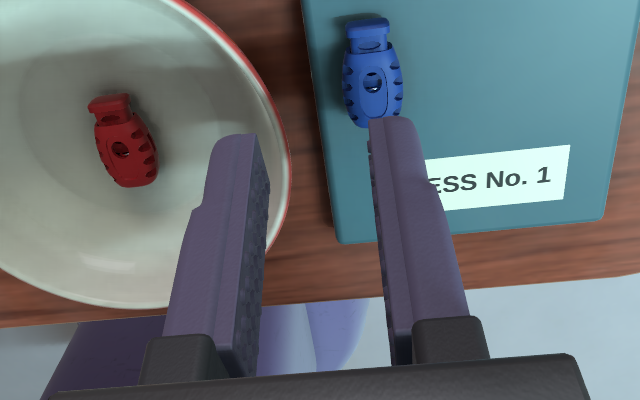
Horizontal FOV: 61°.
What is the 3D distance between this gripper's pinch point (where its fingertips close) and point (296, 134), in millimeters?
51

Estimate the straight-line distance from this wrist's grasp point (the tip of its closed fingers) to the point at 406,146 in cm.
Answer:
2.5

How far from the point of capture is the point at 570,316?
0.998 metres

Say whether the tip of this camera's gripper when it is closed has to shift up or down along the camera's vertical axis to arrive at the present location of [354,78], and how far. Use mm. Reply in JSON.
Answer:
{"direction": "up", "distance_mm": 21}

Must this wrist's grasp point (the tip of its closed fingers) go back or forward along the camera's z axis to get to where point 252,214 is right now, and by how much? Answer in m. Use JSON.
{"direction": "back", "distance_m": 0.019}

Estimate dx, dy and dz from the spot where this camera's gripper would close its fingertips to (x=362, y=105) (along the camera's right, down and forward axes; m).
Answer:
(0.012, -0.014, 0.020)

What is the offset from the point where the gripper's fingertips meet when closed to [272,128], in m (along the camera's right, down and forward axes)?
(-0.012, -0.008, 0.018)

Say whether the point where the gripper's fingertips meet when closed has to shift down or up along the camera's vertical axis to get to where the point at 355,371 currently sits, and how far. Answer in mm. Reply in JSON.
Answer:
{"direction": "down", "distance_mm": 33}

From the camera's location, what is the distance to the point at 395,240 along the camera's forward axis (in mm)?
97

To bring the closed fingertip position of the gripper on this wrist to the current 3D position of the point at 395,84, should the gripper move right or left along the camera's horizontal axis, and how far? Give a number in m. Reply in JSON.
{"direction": "right", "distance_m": 0.021}

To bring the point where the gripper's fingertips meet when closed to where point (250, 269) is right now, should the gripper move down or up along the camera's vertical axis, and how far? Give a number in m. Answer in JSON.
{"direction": "down", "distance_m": 0.025}

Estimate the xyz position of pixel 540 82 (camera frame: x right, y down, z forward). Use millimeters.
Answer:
(63, -33, 155)

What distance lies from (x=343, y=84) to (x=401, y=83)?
1.6cm

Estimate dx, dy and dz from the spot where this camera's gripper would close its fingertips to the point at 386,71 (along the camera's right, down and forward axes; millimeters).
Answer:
(18, -22, 14)

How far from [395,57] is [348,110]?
1.9 cm

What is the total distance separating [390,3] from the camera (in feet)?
0.472

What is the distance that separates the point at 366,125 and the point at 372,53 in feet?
0.067

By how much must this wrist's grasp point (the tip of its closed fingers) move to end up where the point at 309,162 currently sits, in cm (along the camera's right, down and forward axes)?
(-0.3, -0.1, 5.5)

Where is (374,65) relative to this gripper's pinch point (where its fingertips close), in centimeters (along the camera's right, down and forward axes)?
(1.5, -2.4, 1.3)

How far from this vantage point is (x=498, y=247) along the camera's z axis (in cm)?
20.3
